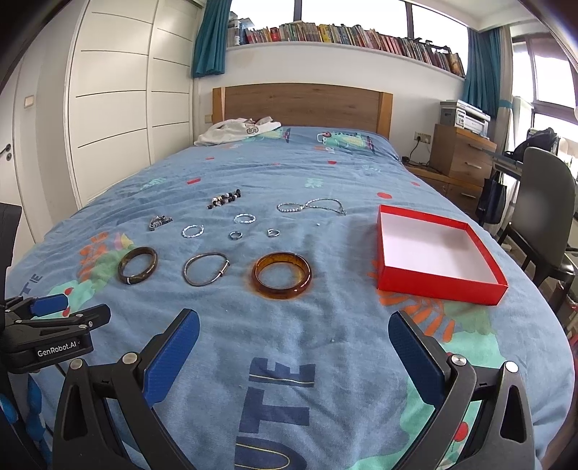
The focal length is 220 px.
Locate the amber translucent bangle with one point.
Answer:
(282, 276)

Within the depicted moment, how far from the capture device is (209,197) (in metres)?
0.497

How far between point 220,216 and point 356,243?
260 millimetres

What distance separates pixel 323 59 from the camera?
4.549 ft

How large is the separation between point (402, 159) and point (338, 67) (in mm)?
983

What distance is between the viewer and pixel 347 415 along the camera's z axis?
14.3cm

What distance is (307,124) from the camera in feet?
5.470

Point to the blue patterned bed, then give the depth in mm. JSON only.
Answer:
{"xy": [325, 344], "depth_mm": 205}

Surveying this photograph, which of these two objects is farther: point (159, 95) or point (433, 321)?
point (159, 95)

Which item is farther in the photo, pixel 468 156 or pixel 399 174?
pixel 468 156

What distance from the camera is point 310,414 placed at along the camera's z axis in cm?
14.7

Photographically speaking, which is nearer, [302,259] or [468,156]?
[302,259]

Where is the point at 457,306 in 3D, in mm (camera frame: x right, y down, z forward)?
(217, 79, 230)

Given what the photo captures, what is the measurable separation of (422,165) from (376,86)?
2.611 ft

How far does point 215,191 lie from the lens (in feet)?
1.700

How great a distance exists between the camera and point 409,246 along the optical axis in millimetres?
355

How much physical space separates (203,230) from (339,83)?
1820 mm

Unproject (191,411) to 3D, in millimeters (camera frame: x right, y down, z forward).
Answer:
(-89, 143, 139)

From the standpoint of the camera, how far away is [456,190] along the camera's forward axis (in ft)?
4.676
